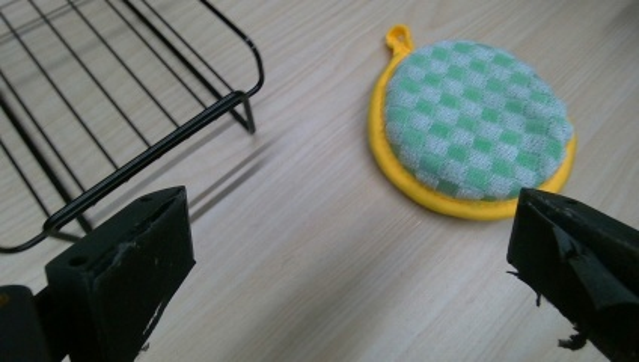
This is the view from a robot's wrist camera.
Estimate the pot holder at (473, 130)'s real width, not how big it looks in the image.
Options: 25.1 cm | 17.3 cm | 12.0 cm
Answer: 12.0 cm
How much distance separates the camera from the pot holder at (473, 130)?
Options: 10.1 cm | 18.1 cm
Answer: 18.1 cm
